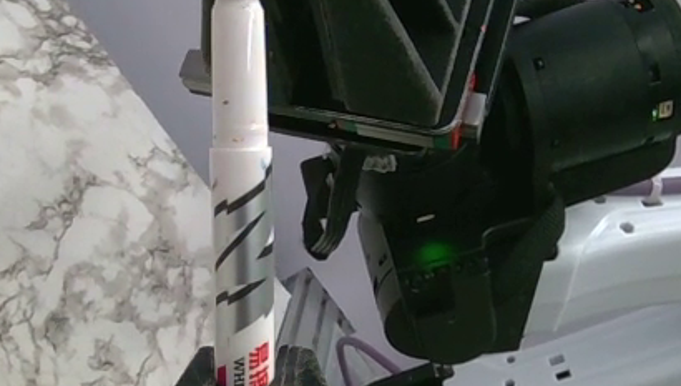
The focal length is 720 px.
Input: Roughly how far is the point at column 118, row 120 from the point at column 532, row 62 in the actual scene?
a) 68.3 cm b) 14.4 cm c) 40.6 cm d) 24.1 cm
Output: c
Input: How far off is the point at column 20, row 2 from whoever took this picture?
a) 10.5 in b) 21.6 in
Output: b
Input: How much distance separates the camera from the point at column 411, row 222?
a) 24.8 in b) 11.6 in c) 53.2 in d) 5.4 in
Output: b
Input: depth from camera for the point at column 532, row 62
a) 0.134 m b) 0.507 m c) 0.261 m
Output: c
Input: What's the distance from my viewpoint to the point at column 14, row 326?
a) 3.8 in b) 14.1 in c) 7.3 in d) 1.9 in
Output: b
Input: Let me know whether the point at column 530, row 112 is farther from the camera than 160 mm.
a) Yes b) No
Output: a
